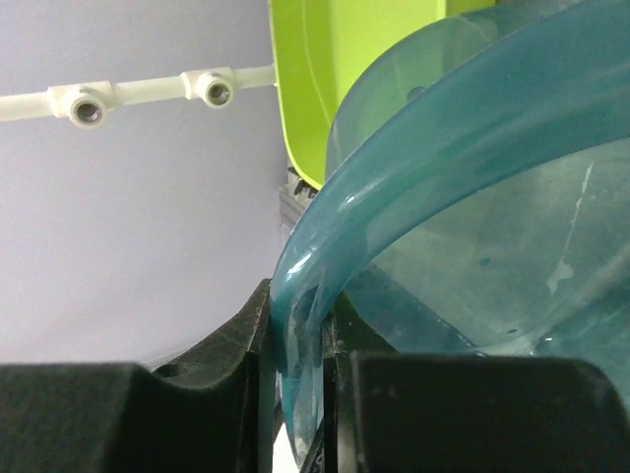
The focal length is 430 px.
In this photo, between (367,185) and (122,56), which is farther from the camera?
(122,56)

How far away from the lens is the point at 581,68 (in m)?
0.066

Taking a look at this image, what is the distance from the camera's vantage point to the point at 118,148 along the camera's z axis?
62.9 cm

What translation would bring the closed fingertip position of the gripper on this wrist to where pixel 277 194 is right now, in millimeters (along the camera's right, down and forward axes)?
(-68, -97, 656)

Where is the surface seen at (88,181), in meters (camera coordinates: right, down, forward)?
(-0.332, -0.080, 0.628)

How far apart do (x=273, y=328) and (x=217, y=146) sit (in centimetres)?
63.9

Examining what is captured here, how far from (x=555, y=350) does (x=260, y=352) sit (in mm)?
355

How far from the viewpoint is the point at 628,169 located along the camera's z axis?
0.898 feet

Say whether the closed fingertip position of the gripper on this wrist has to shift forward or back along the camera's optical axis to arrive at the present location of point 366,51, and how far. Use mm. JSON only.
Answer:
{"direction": "forward", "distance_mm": 333}

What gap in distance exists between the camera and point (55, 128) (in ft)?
1.897

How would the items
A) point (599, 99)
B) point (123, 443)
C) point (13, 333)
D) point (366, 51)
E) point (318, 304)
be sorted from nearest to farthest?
point (123, 443) < point (599, 99) < point (318, 304) < point (366, 51) < point (13, 333)

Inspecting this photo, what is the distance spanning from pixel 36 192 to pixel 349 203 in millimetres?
652

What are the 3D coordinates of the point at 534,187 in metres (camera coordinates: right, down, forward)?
(0.177, -0.039, 0.339)

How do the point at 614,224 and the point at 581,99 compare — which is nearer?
the point at 581,99

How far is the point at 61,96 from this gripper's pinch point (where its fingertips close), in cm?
45.9

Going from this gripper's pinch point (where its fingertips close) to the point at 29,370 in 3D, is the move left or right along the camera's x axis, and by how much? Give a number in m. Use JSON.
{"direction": "left", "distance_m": 0.020}

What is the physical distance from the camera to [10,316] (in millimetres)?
668

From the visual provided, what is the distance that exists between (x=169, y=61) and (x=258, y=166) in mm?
220

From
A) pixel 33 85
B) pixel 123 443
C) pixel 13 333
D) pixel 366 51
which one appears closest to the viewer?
pixel 123 443

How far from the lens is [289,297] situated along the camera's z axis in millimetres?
105

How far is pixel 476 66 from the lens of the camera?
75mm

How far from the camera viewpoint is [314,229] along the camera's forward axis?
0.313 feet

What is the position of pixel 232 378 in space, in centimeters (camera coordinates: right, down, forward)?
(-1.2, 2.1, 6.3)

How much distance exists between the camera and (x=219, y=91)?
0.538m

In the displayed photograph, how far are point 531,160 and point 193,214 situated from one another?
0.706 metres

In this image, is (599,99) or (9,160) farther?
(9,160)

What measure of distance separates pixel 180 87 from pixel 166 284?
0.373 metres
